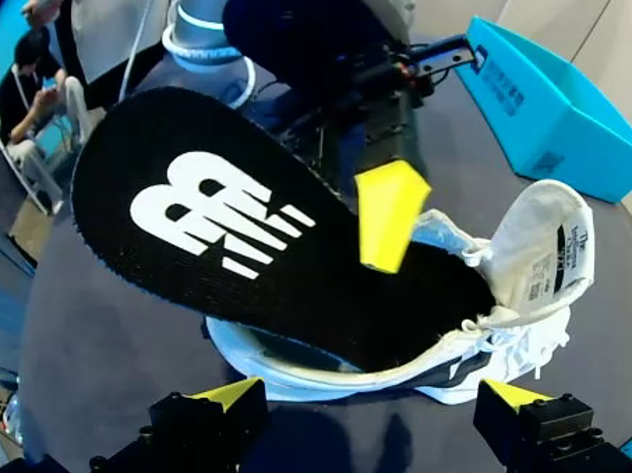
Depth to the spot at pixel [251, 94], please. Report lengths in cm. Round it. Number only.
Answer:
40
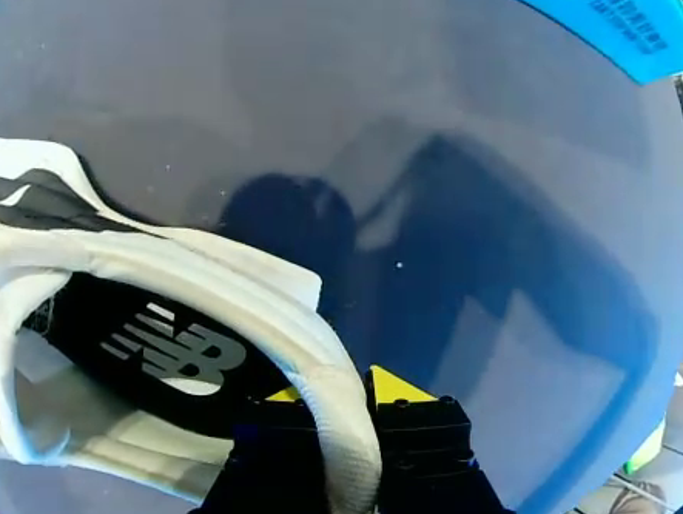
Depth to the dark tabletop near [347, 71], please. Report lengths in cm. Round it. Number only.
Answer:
17
